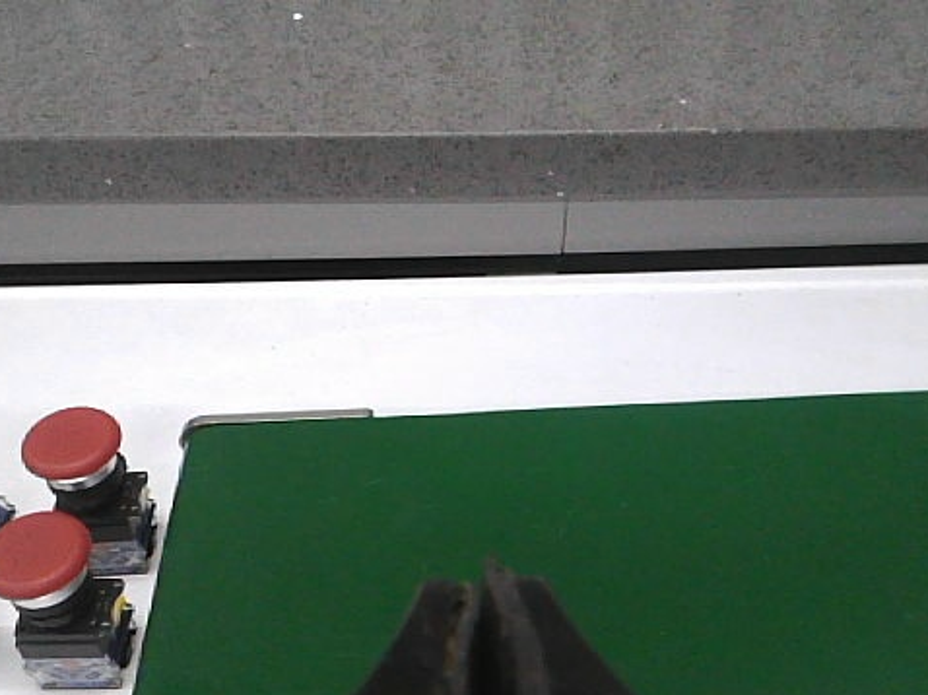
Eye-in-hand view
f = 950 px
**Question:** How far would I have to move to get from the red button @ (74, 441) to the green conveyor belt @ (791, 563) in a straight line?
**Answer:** 11.0 inches

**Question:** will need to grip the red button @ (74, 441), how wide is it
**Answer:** 1.4 inches

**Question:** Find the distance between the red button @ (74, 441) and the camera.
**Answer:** 14.9 inches

